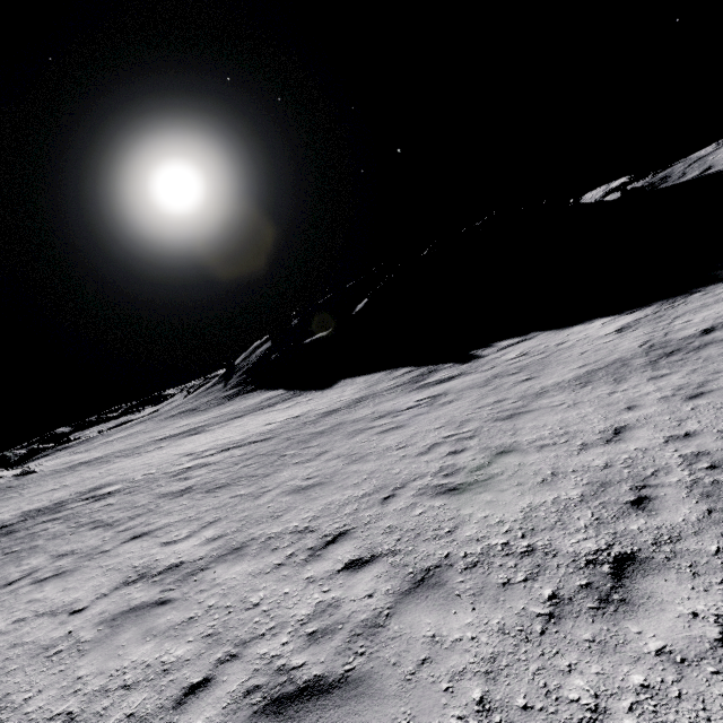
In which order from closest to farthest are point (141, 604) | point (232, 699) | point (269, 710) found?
point (269, 710), point (232, 699), point (141, 604)

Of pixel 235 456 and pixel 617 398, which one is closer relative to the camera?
pixel 617 398

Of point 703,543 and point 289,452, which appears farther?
point 289,452

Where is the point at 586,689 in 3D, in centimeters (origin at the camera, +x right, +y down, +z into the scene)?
(177, 258, 284)

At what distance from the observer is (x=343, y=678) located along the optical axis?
355 centimetres

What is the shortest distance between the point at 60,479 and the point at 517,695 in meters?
30.5

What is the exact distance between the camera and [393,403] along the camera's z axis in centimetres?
1683

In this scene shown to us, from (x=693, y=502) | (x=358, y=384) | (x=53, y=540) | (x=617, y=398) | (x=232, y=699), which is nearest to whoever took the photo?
(x=232, y=699)

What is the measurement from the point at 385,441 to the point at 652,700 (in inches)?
348

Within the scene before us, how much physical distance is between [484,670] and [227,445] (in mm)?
17775

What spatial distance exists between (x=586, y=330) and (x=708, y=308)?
15.0ft

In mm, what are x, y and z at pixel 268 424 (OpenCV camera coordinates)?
(-5712, 3843, 22156)

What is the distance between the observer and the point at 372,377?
28891mm

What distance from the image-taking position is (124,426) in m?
72.4

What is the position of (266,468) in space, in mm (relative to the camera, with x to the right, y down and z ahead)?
(-3257, 3643, 12336)

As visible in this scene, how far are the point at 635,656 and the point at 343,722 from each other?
98.7 inches

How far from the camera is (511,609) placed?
3773mm

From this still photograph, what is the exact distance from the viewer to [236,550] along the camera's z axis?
22.8 feet

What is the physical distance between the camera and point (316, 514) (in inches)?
295

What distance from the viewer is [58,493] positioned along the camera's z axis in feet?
63.5

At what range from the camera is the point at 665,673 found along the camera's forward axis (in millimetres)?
2787

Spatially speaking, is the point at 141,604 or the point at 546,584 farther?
the point at 141,604

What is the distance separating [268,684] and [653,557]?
429 cm
